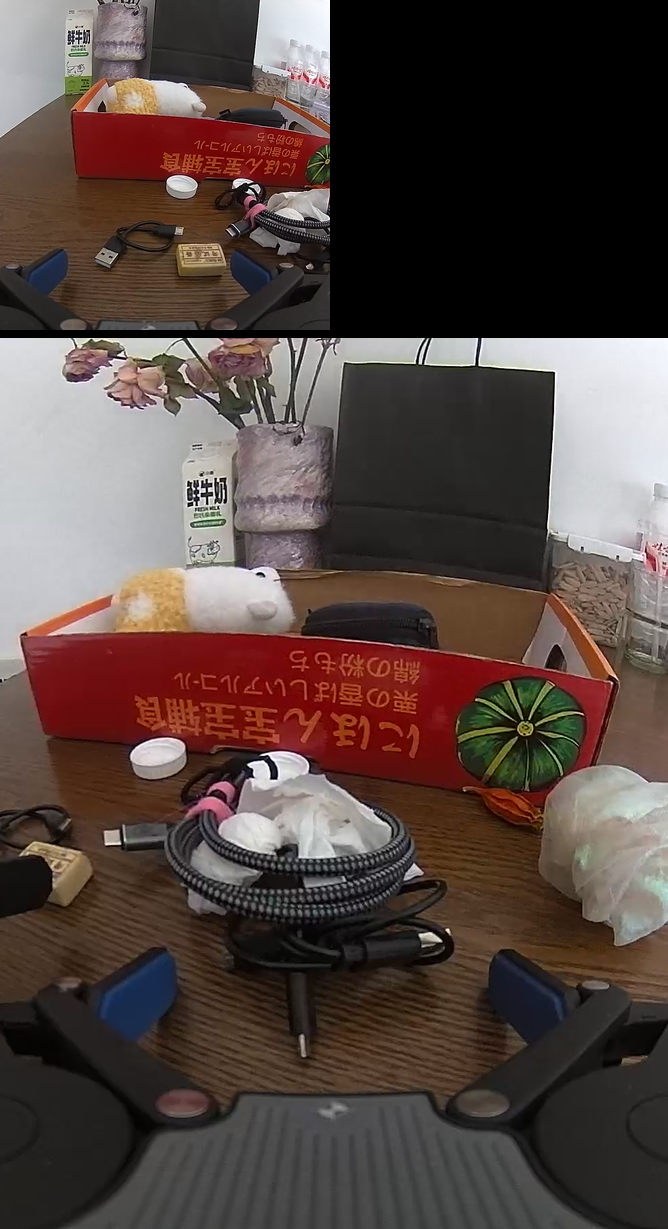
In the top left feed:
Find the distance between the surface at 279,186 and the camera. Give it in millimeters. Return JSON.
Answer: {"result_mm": 282}
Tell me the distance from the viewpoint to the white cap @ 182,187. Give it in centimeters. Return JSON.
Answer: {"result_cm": 24.5}
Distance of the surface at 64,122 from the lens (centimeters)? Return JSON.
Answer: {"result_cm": 42.0}
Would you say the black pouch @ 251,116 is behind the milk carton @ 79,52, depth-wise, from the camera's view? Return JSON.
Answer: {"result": false}
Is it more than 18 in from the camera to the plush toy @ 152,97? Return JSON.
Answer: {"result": false}
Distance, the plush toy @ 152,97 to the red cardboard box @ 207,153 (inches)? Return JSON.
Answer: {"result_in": 3.8}
